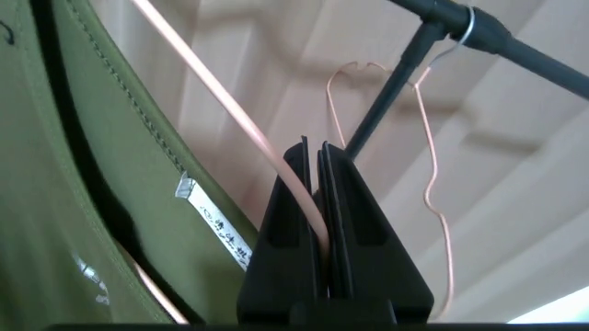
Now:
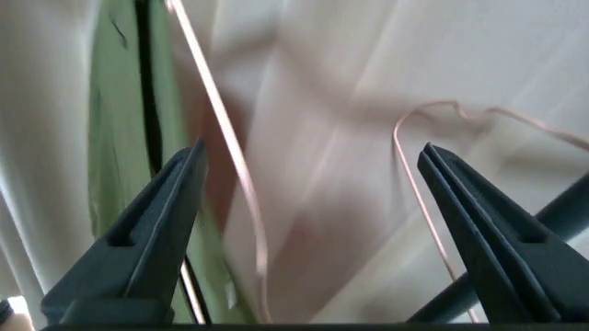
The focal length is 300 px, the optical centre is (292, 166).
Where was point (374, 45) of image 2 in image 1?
[312, 27]
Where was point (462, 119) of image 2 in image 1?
[368, 78]
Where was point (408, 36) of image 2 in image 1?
[332, 22]
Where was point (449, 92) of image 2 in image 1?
[358, 60]
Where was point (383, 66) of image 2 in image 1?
[318, 41]
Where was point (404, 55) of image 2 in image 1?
[330, 34]
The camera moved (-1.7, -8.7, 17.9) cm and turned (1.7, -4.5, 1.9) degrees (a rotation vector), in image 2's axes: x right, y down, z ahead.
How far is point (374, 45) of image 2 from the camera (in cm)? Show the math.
Match in image 1: (312, 27)
Lens distortion: small
With the camera's turn undone = (312, 27) rotated by (-1.7, 4.5, -1.9) degrees = (331, 36)
Shift in x = 331 - 374 = -43 px
Pixels from centre = 331 - 292 = 39 px
Depth = (focal length × move right - pixels from centre × move ahead) / shift = (300 × (-1.7) - 39 × 17.9) / (-43) = (-510 - 698.1) / (-43) = -1208.1 / (-43) = 28.1 cm
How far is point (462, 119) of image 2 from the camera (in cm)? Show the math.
Match in image 1: (368, 78)
Lens distortion: small
With the camera's turn undone = (368, 78) rotated by (-1.7, 4.5, -1.9) degrees = (390, 83)
Shift in x = 390 - 462 = -72 px
Pixels from centre = 390 - 292 = 98 px
Depth = (focal length × move right - pixels from centre × move ahead) / shift = (300 × (-1.7) - 98 × 17.9) / (-72) = (-510 - 1754.2) / (-72) = -2264.2 / (-72) = 31.4 cm
